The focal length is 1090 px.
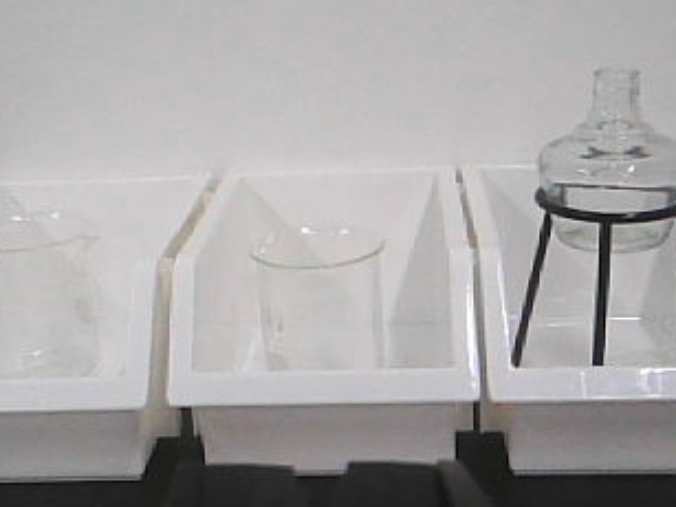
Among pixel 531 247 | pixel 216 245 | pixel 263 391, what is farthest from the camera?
pixel 531 247

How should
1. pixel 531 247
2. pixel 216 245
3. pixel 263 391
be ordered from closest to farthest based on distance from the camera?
pixel 263 391 < pixel 216 245 < pixel 531 247

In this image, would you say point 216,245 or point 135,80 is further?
point 135,80

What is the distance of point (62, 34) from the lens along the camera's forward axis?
707 mm

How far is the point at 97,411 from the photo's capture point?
534 mm

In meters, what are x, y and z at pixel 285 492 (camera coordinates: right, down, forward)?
(-0.005, 0.024, 0.110)

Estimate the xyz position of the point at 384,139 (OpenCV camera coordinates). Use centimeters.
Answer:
(3.1, -7.5, 71.9)

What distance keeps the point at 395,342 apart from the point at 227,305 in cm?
12.9

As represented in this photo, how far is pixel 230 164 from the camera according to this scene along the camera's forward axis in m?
0.729

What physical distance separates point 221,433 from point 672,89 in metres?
0.368

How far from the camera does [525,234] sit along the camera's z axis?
0.684m

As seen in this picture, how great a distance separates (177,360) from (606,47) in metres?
0.349

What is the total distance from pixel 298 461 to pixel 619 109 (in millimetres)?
246

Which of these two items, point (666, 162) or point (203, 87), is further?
point (203, 87)

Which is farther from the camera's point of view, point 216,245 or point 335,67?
point 335,67

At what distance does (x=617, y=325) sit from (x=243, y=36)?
0.969ft

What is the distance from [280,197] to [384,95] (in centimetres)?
9.5

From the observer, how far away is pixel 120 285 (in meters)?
0.712

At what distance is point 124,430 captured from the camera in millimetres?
552

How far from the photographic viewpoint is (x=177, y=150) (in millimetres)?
727

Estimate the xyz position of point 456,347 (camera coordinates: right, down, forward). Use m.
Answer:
(0.058, 0.046, 0.528)

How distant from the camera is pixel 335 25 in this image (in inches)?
27.41

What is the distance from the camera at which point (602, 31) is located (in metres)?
0.691
